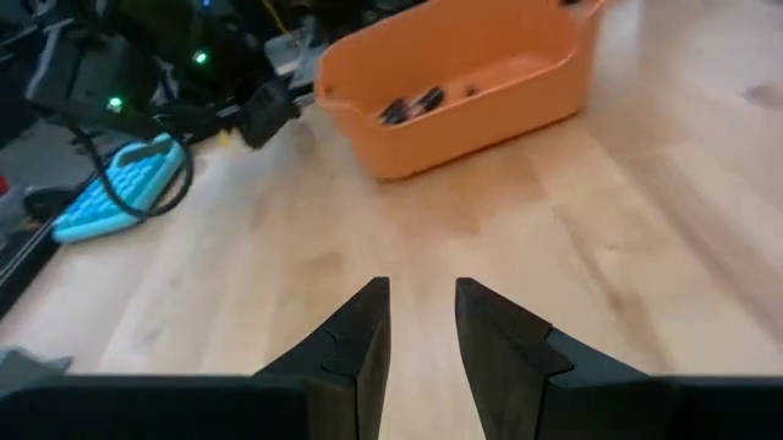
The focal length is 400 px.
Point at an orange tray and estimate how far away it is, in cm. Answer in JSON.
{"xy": [504, 48], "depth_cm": 37.1}
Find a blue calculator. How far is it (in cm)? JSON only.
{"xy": [144, 164], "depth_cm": 45.0}
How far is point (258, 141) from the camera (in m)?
0.35
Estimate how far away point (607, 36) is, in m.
0.36
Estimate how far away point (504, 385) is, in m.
0.07
